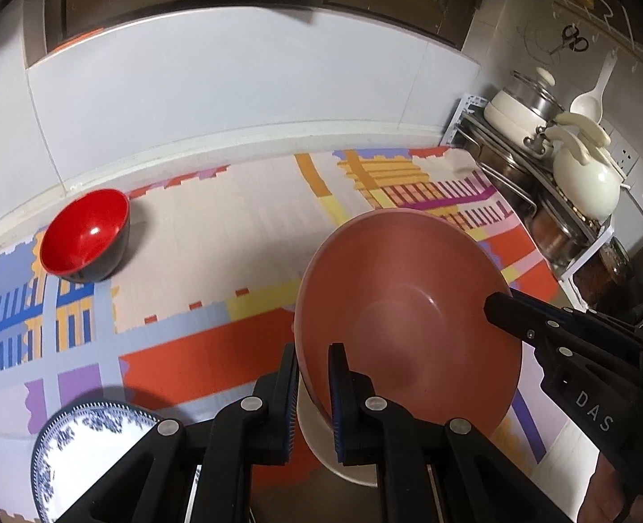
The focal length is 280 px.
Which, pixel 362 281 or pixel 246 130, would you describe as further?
pixel 246 130

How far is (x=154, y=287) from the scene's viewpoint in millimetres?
242

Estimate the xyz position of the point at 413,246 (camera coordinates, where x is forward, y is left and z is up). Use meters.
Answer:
(0.152, -0.053, 0.009)

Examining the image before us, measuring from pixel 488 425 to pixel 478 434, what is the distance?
68 millimetres

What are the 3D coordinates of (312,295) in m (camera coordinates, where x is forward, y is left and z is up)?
(0.120, 0.004, -0.015)

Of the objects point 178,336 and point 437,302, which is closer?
point 437,302

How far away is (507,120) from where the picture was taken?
37.9cm

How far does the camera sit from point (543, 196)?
386 millimetres

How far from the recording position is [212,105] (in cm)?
29.4

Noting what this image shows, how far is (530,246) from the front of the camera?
41.5cm

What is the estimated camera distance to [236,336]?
0.23 m

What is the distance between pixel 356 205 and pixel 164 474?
0.36 meters

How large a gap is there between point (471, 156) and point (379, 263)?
46.9 cm

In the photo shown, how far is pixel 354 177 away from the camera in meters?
0.41

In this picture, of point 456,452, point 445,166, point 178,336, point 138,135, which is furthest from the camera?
point 445,166

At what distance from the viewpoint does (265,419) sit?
0.227 ft

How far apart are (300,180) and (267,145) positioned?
73 millimetres

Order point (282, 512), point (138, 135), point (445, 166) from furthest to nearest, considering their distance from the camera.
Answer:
point (445, 166) → point (138, 135) → point (282, 512)

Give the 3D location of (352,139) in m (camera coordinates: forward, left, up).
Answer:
(0.432, -0.052, 0.206)

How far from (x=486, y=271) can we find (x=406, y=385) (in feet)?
0.26

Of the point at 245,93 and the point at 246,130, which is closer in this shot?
the point at 245,93

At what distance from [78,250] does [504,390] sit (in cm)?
39.9

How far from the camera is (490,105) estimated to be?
40.9 centimetres
